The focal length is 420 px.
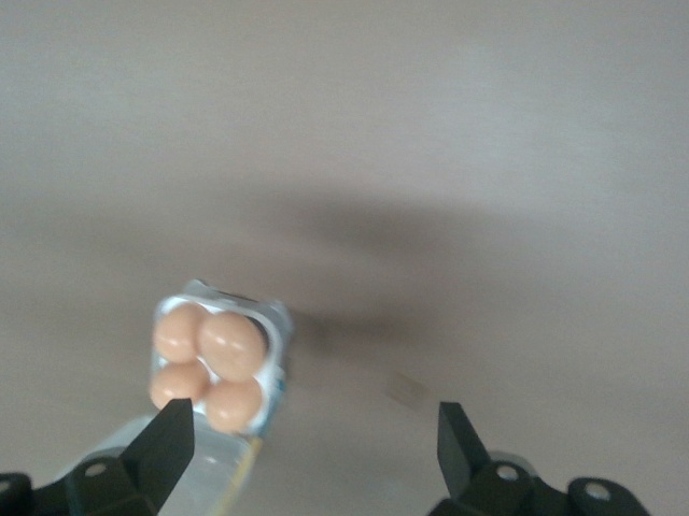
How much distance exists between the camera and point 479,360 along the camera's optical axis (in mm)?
307

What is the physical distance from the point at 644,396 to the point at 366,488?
22.2 cm

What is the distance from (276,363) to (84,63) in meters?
0.289

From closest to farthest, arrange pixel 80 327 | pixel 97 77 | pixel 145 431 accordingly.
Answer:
pixel 145 431 → pixel 97 77 → pixel 80 327

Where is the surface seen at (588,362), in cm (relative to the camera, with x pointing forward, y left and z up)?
(29.1, -17.0, -7.3)

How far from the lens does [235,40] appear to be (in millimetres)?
306

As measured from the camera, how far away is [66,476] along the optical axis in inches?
4.09

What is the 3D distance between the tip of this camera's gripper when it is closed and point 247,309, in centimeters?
16.1

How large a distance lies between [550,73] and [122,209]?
1.125 feet

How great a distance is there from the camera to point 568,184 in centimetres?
27.4

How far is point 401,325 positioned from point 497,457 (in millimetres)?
126

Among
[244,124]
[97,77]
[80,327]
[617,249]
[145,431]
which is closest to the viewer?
[145,431]

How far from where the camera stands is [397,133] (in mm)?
292

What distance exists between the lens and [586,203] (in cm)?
27.3

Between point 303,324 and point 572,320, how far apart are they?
19.8 centimetres

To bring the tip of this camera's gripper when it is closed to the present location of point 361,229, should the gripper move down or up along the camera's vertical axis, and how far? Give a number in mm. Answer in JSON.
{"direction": "up", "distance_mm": 82}

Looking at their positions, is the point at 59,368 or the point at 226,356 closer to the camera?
the point at 226,356

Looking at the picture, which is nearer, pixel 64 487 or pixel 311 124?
pixel 64 487

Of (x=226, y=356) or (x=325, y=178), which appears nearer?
(x=226, y=356)

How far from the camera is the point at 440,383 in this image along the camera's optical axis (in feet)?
1.040

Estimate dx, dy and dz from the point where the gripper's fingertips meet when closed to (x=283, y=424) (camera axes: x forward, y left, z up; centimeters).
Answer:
(19.1, 4.3, -8.1)

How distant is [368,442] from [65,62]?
0.400 meters

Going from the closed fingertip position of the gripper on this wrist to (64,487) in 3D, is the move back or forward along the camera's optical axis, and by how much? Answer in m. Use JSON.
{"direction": "back", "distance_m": 0.063}

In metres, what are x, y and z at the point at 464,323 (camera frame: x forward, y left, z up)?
(0.305, -0.086, -0.047)

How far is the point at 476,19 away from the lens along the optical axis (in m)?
0.269

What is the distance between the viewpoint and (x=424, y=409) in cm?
32.4

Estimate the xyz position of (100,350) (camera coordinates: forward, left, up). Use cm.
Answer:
(38.6, 23.0, -8.5)
